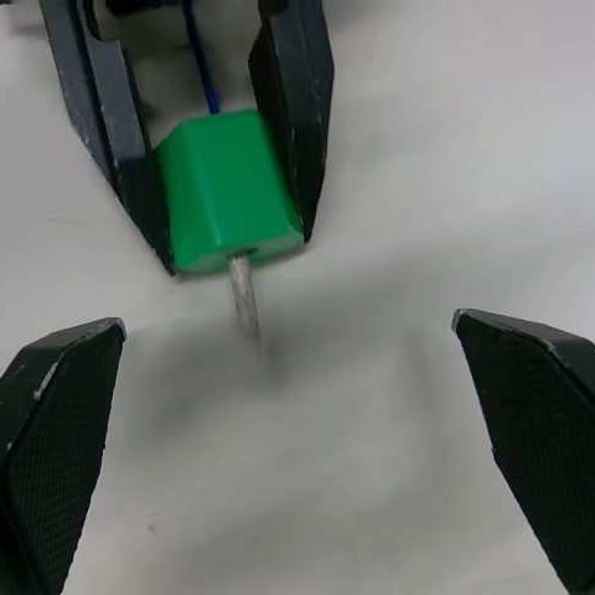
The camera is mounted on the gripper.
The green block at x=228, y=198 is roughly three centimetres across.
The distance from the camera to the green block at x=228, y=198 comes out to eleven centimetres.
